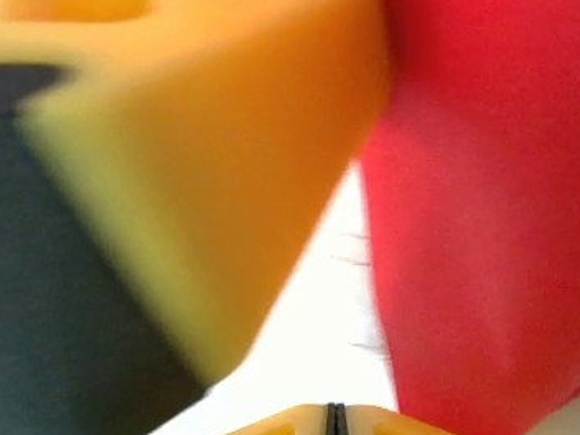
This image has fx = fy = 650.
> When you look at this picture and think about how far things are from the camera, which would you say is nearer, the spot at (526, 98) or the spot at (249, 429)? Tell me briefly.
Looks like the spot at (526, 98).
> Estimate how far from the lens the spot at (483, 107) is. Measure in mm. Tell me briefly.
63 mm or so.
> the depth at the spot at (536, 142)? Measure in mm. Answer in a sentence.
I'd estimate 60 mm.
